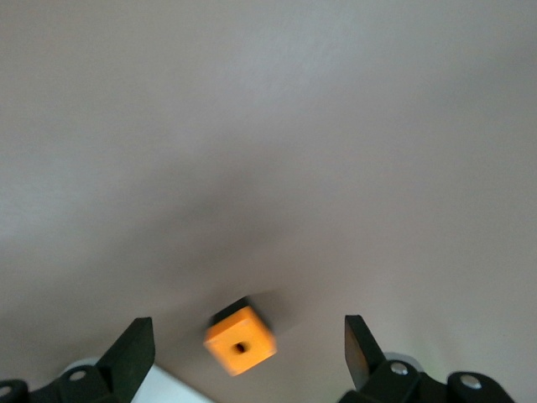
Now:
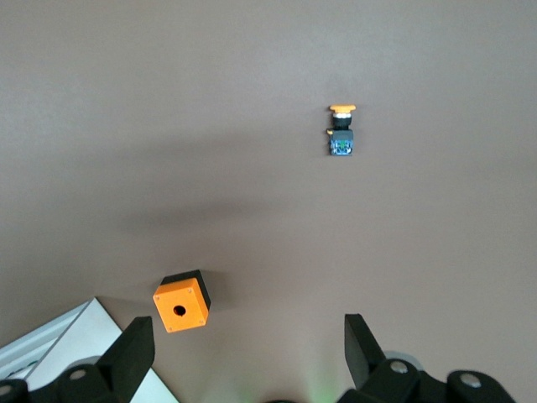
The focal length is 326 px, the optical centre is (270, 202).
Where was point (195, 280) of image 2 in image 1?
[246, 308]
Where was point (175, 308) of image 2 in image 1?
[236, 347]
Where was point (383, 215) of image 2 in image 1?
[427, 165]
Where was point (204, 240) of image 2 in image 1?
[240, 262]
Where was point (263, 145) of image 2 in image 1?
[268, 136]
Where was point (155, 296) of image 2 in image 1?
[208, 342]
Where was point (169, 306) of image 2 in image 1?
[228, 346]
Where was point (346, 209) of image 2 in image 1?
[384, 173]
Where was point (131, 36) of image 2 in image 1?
[84, 71]
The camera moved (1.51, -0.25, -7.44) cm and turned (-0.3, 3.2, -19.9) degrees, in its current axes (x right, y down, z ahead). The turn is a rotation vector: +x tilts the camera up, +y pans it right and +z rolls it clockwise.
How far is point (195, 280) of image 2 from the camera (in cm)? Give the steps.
In image 1: (246, 308)
Lens distortion: small
Corrected for the turn = (246, 308) rotated by (0.3, -3.2, 19.9) degrees = (193, 289)
Disparity in y = 289 − 280 = 9 px, too small to triangulate
Depth by eye ≈ 57.0 cm
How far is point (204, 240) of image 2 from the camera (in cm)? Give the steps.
In image 1: (240, 262)
Lens distortion: small
Corrected for the turn = (240, 262) rotated by (0.3, -3.2, 19.9) degrees = (203, 244)
Disparity in y = 244 − 240 = 4 px, too small to triangulate
Depth by eye ≈ 58.5 cm
